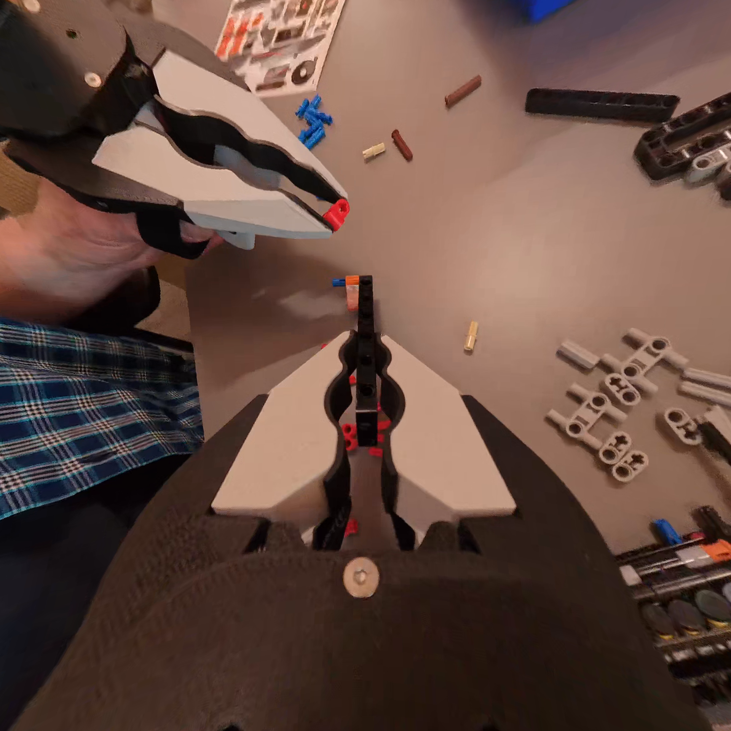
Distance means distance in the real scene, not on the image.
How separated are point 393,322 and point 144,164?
14.1cm

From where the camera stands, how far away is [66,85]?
0.129 meters

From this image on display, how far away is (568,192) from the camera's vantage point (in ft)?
0.547

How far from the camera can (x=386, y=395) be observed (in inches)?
4.17

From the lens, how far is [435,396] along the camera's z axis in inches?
3.69

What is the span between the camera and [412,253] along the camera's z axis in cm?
19.4

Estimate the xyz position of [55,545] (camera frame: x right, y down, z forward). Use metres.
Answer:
(-0.157, 0.091, 0.155)

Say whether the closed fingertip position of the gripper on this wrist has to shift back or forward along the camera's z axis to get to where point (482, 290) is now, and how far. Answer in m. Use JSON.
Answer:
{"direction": "forward", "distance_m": 0.022}

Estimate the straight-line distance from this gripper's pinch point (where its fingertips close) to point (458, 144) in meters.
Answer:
0.146

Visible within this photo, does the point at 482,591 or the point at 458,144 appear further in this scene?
the point at 458,144

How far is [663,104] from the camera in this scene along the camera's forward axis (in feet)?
0.497

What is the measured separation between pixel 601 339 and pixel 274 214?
167 millimetres

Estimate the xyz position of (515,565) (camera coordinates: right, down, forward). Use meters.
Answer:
(0.027, 0.036, 0.055)

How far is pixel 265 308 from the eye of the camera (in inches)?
9.03

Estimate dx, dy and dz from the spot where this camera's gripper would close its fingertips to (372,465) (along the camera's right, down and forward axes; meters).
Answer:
(0.003, 0.073, 0.026)

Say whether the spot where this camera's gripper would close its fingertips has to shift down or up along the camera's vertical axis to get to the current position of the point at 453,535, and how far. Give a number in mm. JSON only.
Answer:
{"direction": "down", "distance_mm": 47}

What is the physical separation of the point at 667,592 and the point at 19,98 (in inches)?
12.30

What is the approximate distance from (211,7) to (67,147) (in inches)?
14.38

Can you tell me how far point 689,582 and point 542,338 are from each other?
0.106m

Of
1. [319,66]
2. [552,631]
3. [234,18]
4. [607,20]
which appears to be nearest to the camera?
[552,631]

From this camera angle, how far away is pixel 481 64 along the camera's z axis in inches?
7.90

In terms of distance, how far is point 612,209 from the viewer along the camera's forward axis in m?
0.157

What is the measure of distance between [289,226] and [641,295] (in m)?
0.171

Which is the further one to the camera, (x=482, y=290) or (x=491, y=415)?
(x=482, y=290)

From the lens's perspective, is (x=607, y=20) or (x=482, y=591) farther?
(x=607, y=20)

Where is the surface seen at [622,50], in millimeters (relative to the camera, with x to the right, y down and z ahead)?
(142, -174, 169)

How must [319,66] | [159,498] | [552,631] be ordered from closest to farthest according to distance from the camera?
1. [552,631]
2. [159,498]
3. [319,66]
